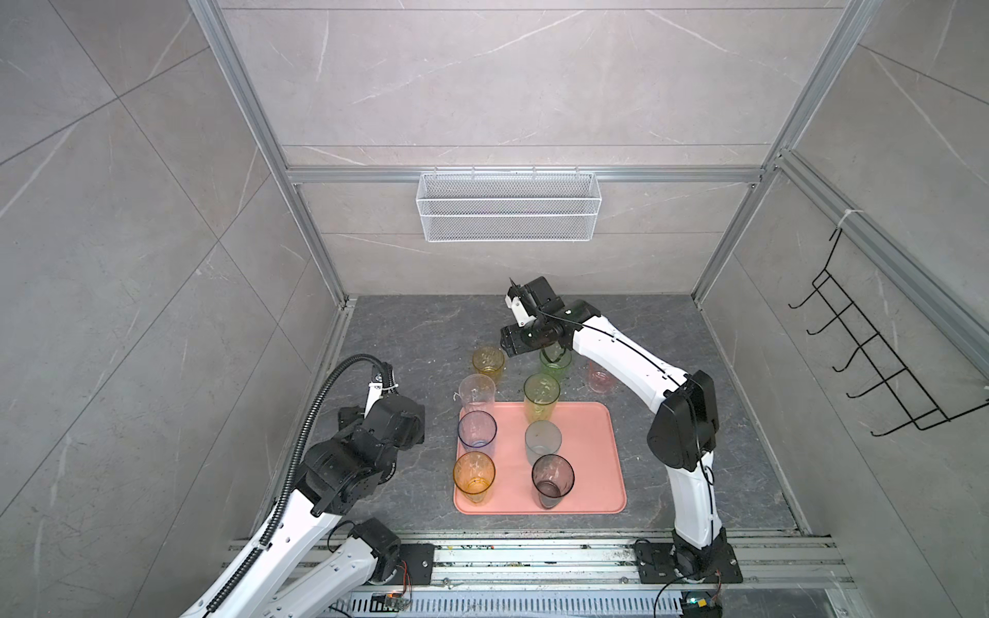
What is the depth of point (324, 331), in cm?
120.7
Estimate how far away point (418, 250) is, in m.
1.137
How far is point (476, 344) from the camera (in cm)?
111.5
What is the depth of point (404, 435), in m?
0.524
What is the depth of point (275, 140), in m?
0.878
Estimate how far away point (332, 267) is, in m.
1.168
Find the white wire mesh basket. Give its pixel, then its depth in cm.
(454, 212), 90.4 cm
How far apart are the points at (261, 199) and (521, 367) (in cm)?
76.0
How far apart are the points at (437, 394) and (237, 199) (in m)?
0.633
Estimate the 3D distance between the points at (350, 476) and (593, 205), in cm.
78.1
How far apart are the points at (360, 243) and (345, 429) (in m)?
0.661
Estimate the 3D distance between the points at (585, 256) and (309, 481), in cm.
95.5
